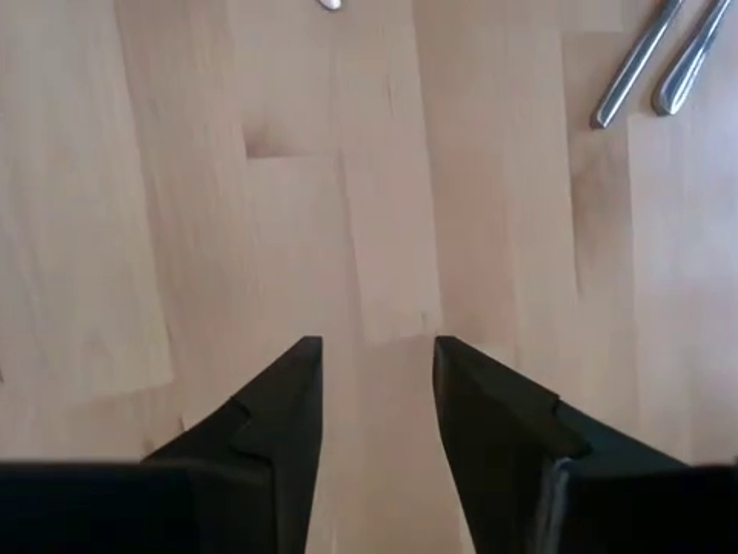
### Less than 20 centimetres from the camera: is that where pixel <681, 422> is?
No.

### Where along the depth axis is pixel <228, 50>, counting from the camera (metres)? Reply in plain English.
Pixel <228, 50> appears at a camera distance of 0.221 metres.

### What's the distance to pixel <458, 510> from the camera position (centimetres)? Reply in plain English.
The z-distance from the camera to pixel <458, 510> is 28.9 centimetres.

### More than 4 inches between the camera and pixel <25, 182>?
Yes.

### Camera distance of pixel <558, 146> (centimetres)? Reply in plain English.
The z-distance from the camera to pixel <558, 146> is 29.6 centimetres.

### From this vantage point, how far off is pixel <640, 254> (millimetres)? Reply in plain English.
Relative to the camera, pixel <640, 254> sits at a depth of 327 millimetres.

